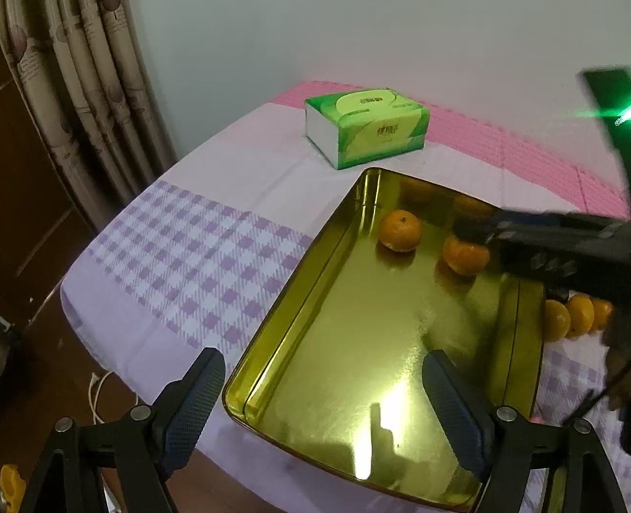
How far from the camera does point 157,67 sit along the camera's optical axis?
2.379 ft

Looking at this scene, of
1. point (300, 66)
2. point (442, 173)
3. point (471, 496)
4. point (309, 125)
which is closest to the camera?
point (471, 496)

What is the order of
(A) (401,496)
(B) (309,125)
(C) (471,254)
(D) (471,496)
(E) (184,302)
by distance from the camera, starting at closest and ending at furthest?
(A) (401,496) → (D) (471,496) → (C) (471,254) → (E) (184,302) → (B) (309,125)

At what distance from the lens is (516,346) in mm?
188

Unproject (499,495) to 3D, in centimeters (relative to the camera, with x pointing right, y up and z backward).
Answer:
(3.9, -5.0, -3.8)

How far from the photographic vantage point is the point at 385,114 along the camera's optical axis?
1.019 feet

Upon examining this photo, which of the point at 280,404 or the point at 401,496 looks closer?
the point at 401,496

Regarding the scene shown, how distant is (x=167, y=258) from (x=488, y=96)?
53.8 centimetres

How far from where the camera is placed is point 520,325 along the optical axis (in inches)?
7.65

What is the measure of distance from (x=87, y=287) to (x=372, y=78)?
22.51 inches

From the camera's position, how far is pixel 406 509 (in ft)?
0.430

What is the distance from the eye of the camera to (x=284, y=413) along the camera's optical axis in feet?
0.595

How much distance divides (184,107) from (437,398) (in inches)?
40.28

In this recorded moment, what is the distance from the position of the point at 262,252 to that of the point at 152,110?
971 millimetres

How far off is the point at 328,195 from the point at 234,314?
159mm

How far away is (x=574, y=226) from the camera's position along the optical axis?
14.1 cm

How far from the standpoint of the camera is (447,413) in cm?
8.2

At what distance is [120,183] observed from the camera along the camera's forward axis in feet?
2.886

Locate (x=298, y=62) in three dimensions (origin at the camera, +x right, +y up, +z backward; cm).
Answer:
(-3.9, 41.5, -53.9)

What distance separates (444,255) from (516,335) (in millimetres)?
93

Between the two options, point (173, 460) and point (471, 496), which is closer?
point (173, 460)

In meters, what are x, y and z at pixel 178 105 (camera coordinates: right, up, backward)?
(-0.459, 0.507, -0.826)

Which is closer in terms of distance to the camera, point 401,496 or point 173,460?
point 173,460
